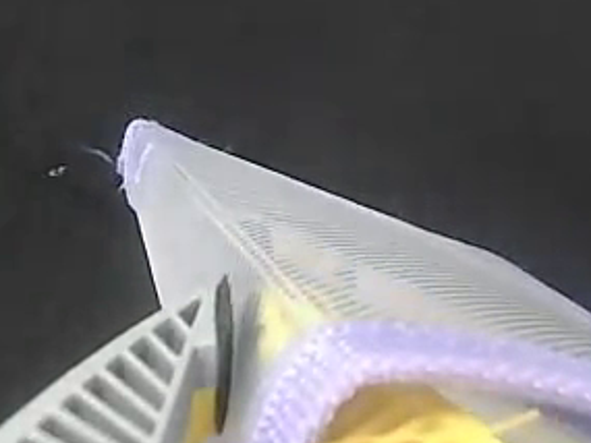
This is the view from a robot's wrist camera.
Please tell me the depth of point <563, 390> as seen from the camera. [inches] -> about 4.6 in
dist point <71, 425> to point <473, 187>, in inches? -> about 10.5 in
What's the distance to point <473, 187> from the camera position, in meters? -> about 0.350 m
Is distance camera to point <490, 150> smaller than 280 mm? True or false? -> false
